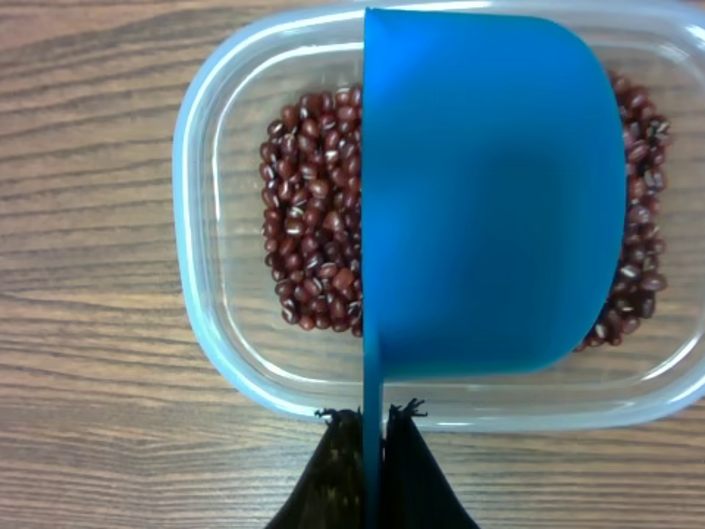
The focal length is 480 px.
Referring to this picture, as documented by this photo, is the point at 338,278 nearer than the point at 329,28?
No

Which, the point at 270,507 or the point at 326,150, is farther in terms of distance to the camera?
the point at 270,507

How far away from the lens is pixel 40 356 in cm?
23.4

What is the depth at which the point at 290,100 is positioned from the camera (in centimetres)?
17.2

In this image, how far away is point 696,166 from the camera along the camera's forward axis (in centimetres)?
17.3

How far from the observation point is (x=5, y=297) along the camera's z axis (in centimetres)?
23.1

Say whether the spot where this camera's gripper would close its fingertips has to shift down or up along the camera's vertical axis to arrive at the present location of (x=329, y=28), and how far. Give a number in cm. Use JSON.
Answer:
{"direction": "up", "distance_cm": 9.4}

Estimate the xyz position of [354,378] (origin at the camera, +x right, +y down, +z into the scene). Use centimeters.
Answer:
(0.2, 5.1, 21.4)

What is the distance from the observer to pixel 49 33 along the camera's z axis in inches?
8.08

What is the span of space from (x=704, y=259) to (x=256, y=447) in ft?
0.698

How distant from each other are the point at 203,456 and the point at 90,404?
0.059 m

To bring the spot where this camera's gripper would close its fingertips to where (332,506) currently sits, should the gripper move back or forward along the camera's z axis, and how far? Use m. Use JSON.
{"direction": "back", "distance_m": 0.036}

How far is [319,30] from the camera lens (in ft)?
0.396

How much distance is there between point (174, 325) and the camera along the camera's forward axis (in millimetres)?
222

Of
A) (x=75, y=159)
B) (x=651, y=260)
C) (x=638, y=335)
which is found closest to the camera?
(x=651, y=260)

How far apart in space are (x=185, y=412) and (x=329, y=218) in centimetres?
12.7

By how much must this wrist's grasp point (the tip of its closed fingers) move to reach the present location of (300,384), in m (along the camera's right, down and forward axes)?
(-0.030, 0.020, 0.124)

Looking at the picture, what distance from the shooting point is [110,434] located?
0.237 meters

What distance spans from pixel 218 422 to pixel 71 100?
0.510ft

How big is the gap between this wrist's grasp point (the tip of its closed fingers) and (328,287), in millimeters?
85

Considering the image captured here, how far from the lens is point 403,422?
0.084 meters

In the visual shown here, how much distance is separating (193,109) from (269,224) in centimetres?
5.1

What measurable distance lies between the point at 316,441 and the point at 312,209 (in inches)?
4.52

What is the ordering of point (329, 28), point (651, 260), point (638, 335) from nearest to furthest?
1. point (329, 28)
2. point (651, 260)
3. point (638, 335)

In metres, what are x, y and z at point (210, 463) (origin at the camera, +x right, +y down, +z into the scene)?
(-0.067, 0.095, 0.232)

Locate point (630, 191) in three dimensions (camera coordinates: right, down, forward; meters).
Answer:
(0.090, -0.023, 0.147)

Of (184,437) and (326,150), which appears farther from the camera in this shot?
(184,437)
